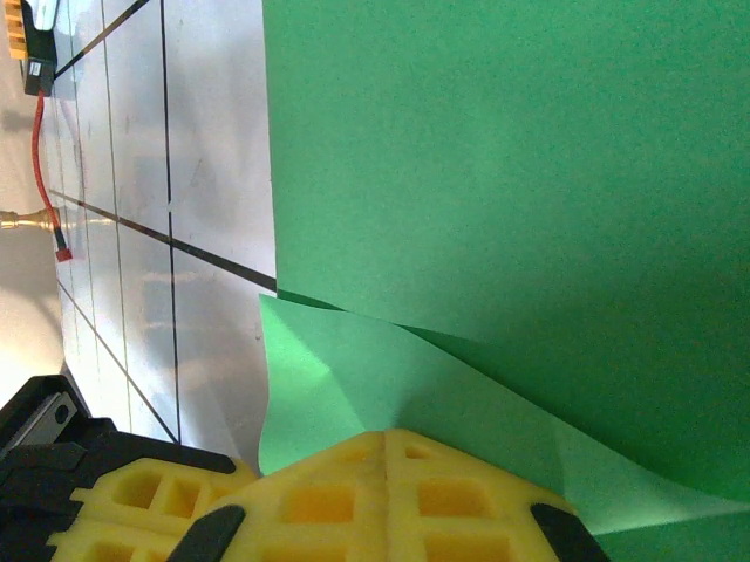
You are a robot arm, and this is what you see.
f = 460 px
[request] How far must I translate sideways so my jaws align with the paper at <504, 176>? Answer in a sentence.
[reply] The lateral offset of the paper at <504, 176> from the gripper fingertips is 0.7 in right.
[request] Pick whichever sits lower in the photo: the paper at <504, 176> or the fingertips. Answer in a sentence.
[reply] The fingertips are lower in the photo.
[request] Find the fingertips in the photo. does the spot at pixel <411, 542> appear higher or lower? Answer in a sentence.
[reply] In the photo, the spot at pixel <411, 542> appears lower than the fingertips.
